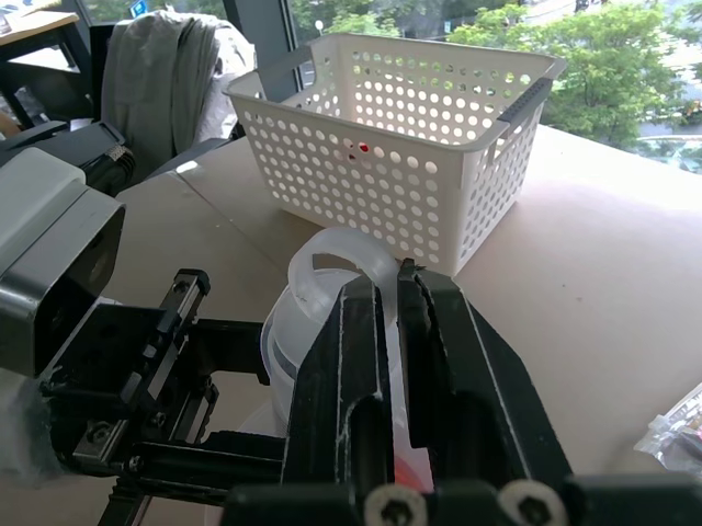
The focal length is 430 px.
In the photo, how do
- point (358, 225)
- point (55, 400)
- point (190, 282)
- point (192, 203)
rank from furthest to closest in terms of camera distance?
point (192, 203)
point (358, 225)
point (190, 282)
point (55, 400)

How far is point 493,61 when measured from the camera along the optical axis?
0.377m

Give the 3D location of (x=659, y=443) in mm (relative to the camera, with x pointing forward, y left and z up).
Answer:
(241, -179, -103)

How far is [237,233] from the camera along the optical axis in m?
0.434

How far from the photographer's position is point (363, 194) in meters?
0.354

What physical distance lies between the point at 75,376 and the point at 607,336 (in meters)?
0.313

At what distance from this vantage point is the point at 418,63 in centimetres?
42.5

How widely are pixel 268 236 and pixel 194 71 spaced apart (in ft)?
2.403

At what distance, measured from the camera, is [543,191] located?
16.32 inches

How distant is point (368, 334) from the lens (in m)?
0.068

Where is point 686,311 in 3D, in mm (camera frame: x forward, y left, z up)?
(302, -242, -35)

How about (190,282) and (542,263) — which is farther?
(542,263)

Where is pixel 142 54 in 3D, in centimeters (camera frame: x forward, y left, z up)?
(102.8, 48.3, 49.8)

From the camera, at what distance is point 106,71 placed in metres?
1.089

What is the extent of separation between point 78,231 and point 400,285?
0.270ft

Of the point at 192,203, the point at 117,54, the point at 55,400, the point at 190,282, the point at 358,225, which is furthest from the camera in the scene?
the point at 117,54

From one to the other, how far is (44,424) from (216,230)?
332mm

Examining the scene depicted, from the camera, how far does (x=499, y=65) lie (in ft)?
1.230

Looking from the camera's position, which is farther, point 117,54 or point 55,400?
point 117,54

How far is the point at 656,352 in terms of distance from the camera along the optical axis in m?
0.283

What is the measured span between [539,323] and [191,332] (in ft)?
0.828

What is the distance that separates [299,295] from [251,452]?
0.165ft

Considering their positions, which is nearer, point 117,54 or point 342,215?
point 342,215
